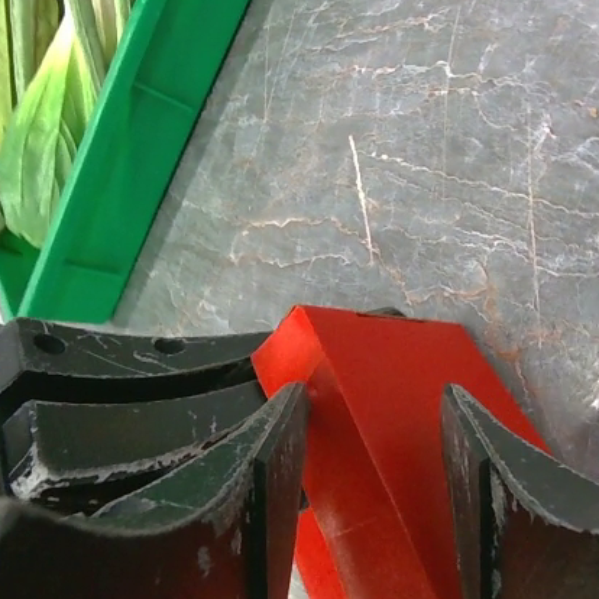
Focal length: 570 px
gripper advance to level with the green tray near (183, 25): 264 millimetres
the green tray near (183, 25) side relative to gripper (left/right): left
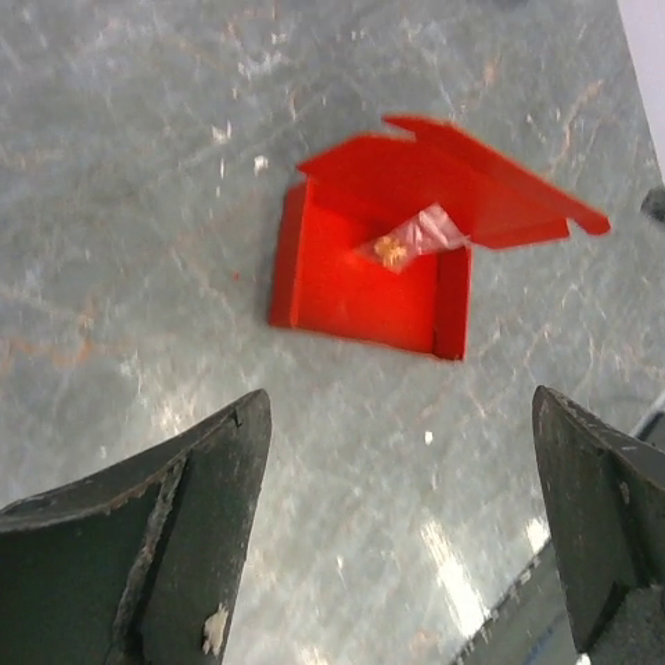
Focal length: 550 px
gripper advance to level with the red box near (373, 180): 156 millimetres
the red box near (373, 180) side relative to gripper (left/right): left
